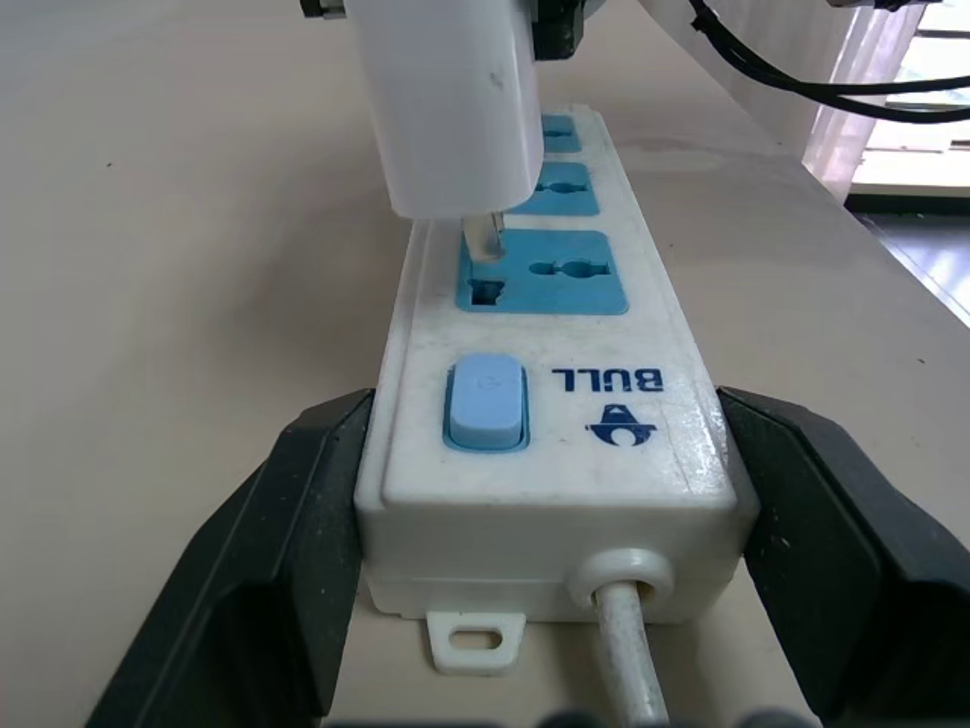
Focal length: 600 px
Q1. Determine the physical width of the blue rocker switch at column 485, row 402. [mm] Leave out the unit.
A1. 12

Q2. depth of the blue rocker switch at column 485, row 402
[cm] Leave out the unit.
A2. 9.0

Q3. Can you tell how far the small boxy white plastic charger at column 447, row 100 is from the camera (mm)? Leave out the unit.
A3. 79

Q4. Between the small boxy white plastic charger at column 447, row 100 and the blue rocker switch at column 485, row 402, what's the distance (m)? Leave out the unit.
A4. 0.042

